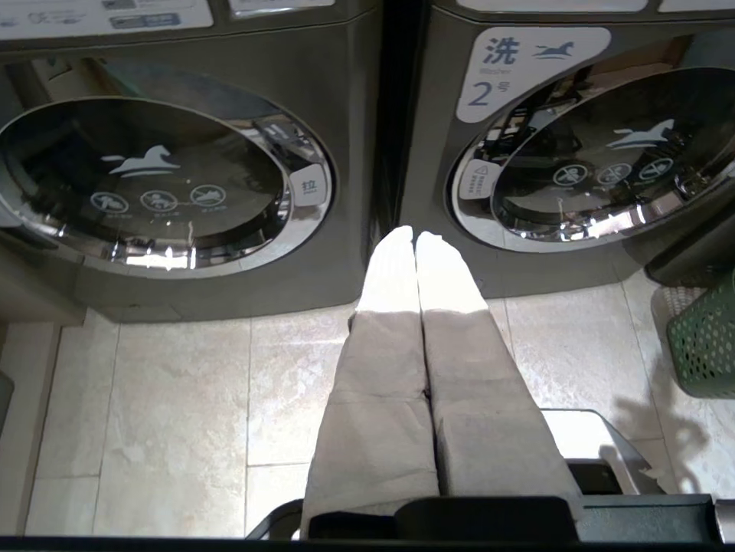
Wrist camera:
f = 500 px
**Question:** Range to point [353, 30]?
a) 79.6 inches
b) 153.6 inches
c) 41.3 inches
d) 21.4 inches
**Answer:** d

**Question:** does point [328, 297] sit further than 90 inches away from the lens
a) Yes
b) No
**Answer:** b

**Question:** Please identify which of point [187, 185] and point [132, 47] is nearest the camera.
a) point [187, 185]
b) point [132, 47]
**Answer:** b

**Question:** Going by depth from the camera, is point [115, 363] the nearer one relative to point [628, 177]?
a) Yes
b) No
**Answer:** b

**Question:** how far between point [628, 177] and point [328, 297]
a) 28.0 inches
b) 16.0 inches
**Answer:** a

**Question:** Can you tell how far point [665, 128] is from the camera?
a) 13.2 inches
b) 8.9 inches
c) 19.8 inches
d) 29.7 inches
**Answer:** d

